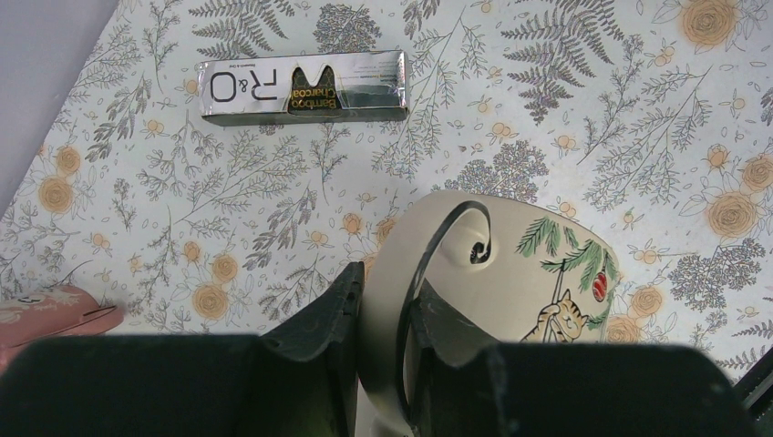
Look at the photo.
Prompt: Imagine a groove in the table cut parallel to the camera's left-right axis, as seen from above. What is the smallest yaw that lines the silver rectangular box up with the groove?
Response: 1 deg.

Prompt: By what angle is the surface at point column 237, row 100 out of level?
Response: 1 deg.

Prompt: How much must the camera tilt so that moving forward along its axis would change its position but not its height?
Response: 82 deg.

